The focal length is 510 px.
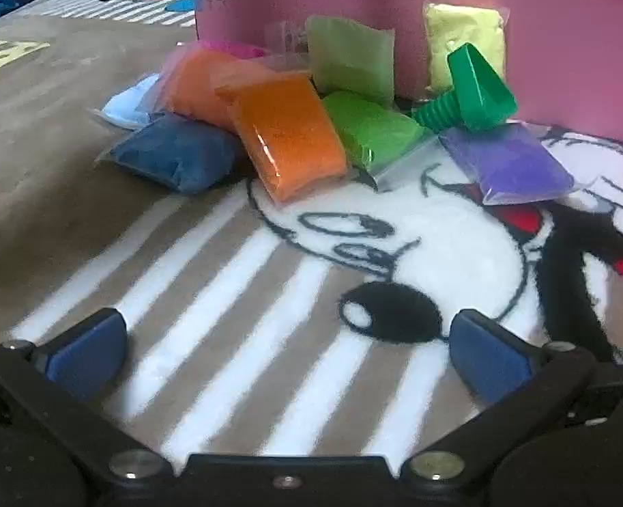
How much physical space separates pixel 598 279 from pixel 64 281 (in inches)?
7.61

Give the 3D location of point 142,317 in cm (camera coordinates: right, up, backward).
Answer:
(-5.4, -2.1, -15.7)

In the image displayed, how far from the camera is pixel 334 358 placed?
146 millimetres

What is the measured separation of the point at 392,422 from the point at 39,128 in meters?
0.246

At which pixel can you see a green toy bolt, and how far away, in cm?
(469, 91), 20.1 cm

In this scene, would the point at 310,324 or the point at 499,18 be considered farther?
the point at 499,18

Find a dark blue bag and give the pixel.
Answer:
(177, 152)

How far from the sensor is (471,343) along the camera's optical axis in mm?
125

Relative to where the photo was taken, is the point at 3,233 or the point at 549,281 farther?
the point at 3,233

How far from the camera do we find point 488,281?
0.166 meters

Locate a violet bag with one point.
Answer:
[508, 164]

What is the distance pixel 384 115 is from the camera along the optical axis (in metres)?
0.224

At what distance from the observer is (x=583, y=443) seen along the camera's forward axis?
0.188 ft

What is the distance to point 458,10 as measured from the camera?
0.721ft

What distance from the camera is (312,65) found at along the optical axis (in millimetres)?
233

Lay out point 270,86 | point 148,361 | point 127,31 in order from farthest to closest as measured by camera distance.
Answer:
point 127,31
point 270,86
point 148,361

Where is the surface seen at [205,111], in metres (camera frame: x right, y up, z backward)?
(-0.047, 0.062, -0.213)

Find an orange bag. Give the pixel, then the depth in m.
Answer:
(289, 136), 0.200 m

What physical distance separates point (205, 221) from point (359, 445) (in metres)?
0.107

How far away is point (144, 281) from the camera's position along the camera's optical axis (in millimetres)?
169

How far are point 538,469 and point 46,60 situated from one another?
1.392 ft
